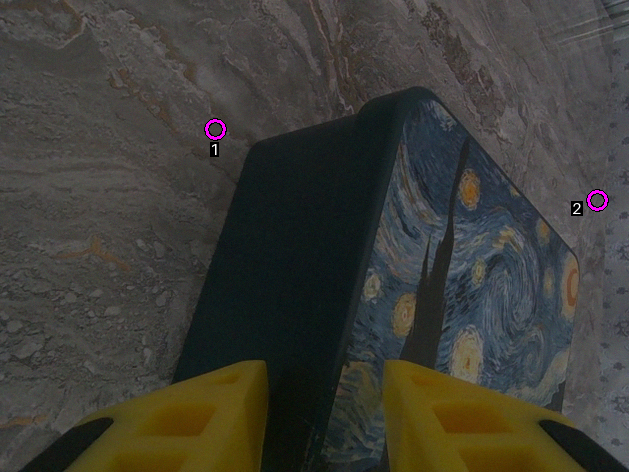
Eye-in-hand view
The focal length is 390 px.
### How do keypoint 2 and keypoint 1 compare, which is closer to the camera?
keypoint 1

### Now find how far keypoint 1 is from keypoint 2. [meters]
0.566

